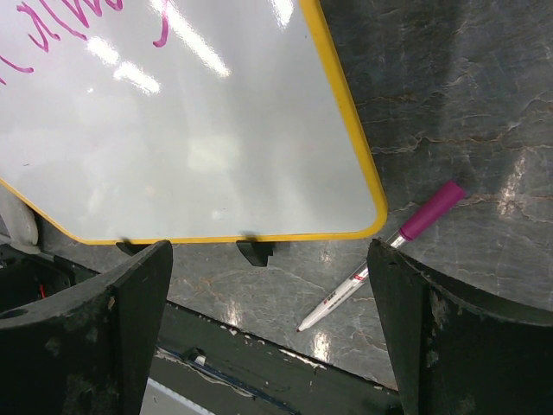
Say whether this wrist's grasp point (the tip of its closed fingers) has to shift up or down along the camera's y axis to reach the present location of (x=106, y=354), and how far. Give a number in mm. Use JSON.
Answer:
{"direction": "down", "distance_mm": 21}

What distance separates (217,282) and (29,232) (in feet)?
1.027

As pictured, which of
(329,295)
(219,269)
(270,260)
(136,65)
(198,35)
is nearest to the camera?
(198,35)

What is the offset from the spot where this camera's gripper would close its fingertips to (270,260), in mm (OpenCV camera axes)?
(-1, 26, 136)

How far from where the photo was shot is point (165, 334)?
1.247 feet

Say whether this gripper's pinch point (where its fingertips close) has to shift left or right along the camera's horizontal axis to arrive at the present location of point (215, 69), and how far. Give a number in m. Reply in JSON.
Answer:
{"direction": "left", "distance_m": 0.025}

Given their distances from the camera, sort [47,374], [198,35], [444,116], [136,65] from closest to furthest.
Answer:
1. [47,374]
2. [198,35]
3. [136,65]
4. [444,116]

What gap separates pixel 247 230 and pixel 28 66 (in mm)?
167

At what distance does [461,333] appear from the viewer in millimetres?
75

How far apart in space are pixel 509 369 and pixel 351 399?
252 mm

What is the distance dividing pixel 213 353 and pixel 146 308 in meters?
0.259

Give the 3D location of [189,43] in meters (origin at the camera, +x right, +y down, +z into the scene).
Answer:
(-0.038, -0.074, 0.151)

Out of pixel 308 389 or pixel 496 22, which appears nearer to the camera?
pixel 496 22

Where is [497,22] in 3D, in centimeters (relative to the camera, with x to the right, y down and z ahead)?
(11.6, -9.7, 17.5)

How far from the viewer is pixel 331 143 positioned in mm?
167

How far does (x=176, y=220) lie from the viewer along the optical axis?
0.268 metres

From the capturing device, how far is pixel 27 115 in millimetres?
230

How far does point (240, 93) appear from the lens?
162 mm

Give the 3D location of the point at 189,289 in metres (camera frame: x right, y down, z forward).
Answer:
(-0.087, 0.083, 0.345)

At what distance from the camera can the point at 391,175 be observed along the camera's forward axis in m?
0.219

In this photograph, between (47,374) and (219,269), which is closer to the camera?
(47,374)

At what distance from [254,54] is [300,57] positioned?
0.066 feet

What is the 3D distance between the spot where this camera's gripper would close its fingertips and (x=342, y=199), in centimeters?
6.4

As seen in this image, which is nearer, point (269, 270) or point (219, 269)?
point (269, 270)

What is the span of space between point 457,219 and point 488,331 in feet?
0.515

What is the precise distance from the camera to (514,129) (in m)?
0.181

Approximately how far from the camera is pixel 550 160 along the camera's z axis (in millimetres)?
177
